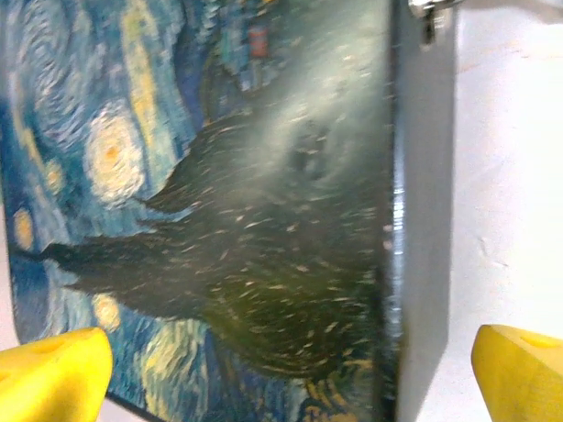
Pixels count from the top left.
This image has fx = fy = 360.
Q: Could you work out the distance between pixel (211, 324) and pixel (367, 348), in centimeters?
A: Best guess: 4.2 cm.
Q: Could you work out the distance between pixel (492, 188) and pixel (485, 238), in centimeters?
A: Best guess: 1.8 cm.
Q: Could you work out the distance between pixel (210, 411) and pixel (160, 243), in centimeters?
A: Best guess: 4.8 cm.
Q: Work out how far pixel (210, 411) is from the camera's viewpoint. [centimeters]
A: The camera is 9.7 cm from pixel (210, 411).
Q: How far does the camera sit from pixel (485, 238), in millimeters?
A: Maybe 132 mm.
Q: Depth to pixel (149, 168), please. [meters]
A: Roughly 0.101 m from the viewpoint.
